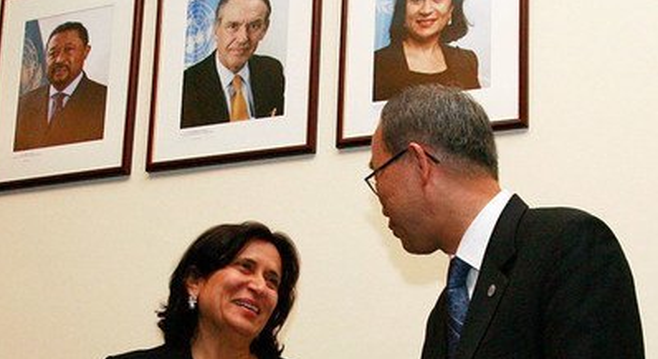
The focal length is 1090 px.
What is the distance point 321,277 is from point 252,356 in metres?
0.46

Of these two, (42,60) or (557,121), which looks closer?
(557,121)

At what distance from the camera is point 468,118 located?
2371mm

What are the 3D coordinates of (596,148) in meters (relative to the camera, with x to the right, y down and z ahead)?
(0.81, -0.09, 3.29)

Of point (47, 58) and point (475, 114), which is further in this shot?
point (47, 58)

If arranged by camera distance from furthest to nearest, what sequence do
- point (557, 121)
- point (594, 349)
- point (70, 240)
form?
1. point (70, 240)
2. point (557, 121)
3. point (594, 349)

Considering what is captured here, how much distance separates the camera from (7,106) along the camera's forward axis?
13.9ft

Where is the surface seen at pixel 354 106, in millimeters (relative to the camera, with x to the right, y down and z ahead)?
(85, -240, 3615)

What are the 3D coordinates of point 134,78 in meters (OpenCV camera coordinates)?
(-0.72, -0.37, 4.04)

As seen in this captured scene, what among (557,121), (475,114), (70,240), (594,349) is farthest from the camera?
(70,240)

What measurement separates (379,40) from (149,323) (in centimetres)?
126

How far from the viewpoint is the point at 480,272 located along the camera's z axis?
2.17 m

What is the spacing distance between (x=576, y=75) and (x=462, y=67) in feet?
1.19

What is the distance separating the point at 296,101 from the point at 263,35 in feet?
1.02

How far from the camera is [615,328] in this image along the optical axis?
74.5 inches

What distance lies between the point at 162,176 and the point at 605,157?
156cm

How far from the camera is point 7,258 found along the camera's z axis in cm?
408

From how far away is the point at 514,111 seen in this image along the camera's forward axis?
134 inches

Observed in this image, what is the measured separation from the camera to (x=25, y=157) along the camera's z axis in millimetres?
4133

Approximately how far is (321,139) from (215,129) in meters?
0.40

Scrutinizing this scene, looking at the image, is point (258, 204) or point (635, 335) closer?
point (635, 335)

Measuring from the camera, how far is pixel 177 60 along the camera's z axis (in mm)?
3976

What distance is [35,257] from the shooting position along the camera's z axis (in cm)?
403
